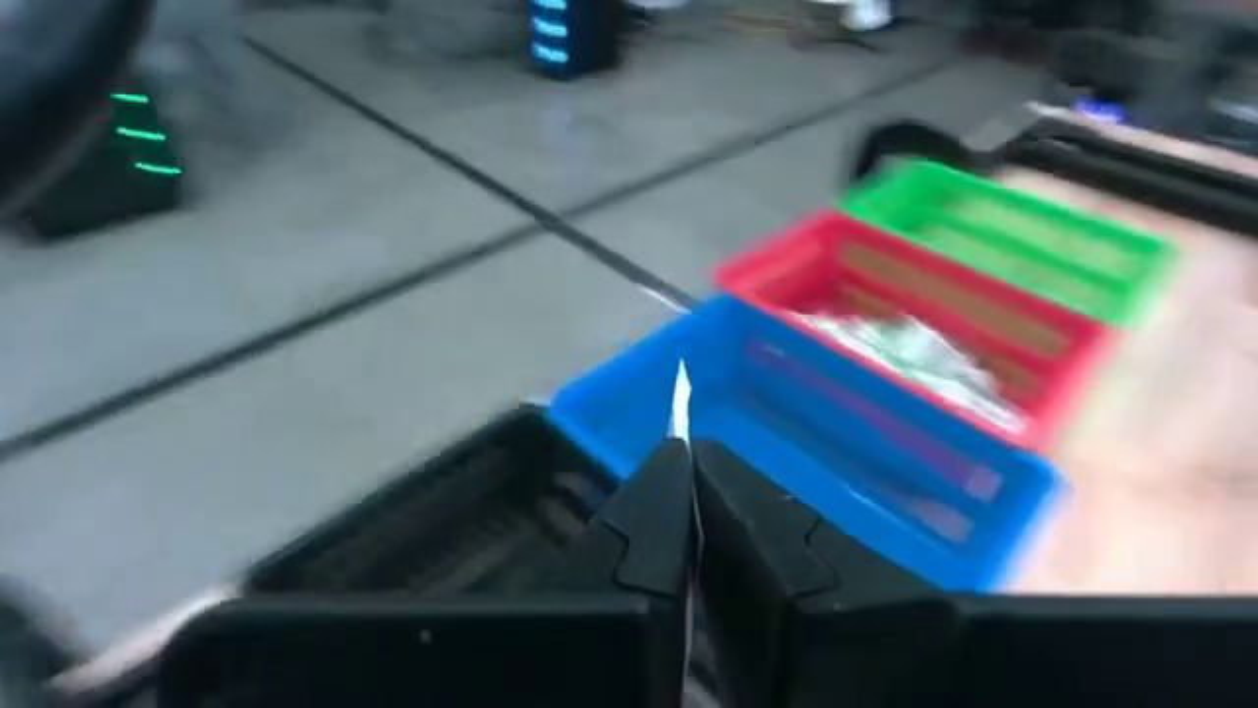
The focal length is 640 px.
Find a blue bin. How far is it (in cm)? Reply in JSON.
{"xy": [928, 488], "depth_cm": 25.5}
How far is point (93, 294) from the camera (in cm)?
186.4
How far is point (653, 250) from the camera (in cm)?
211.9
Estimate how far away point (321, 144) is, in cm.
270.2
